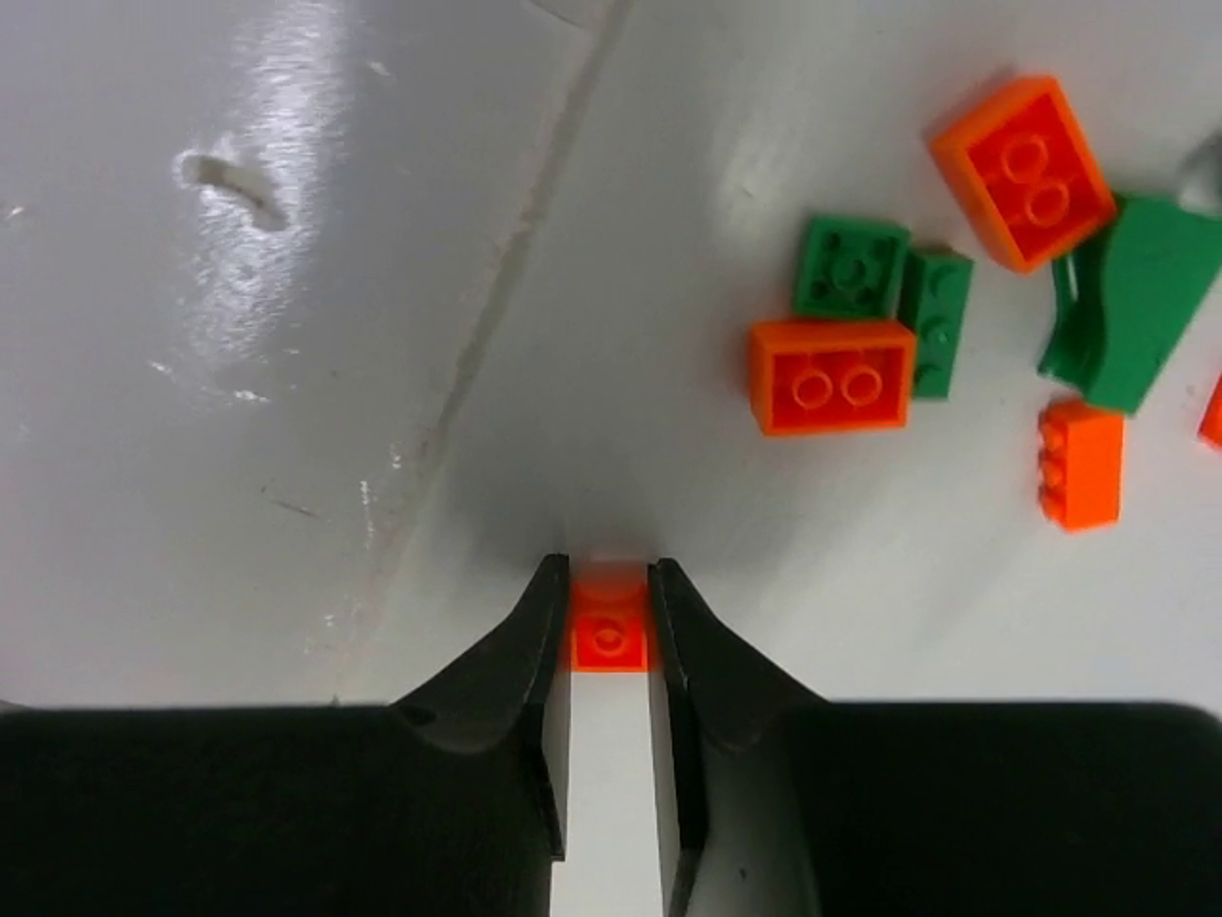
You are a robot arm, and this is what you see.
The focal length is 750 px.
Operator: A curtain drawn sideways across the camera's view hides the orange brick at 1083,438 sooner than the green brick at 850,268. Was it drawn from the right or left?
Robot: right
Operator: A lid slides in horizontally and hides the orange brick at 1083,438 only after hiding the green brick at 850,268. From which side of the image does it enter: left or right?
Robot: left
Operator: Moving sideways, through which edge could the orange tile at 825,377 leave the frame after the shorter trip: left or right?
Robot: right
